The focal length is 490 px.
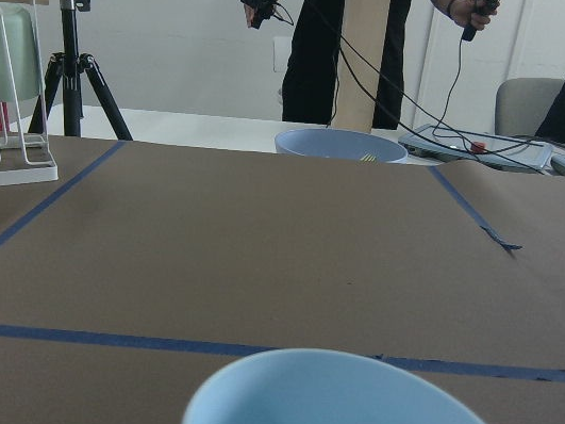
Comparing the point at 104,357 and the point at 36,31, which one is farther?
the point at 36,31

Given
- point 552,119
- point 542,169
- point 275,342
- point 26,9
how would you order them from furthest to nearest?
point 552,119, point 542,169, point 26,9, point 275,342

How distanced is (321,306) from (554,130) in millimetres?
1357

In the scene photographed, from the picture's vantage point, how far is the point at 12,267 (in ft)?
1.09

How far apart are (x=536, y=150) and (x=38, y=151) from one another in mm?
977

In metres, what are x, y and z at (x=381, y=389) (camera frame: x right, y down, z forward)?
(0.030, 0.053, 0.150)

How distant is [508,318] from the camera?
1.080 ft

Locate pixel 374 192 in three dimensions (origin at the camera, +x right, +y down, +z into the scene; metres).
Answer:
(0.098, -0.021, 0.533)

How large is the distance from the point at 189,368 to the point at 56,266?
0.460 feet

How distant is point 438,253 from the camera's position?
1.350ft

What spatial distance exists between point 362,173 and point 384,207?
107 mm

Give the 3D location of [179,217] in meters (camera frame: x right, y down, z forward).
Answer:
(-0.090, 0.005, 0.430)

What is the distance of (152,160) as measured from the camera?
0.58 metres

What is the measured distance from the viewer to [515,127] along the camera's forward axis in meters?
1.57

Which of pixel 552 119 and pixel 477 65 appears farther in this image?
pixel 477 65

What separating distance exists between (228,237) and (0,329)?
0.590ft

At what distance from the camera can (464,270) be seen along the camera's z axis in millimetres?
387

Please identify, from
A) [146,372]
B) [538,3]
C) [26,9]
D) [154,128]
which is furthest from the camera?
[538,3]

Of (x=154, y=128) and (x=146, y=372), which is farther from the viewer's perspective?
(x=154, y=128)

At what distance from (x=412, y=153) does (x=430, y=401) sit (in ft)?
3.24

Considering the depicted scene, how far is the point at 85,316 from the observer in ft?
0.95

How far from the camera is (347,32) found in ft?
3.73

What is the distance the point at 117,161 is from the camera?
22.08 inches
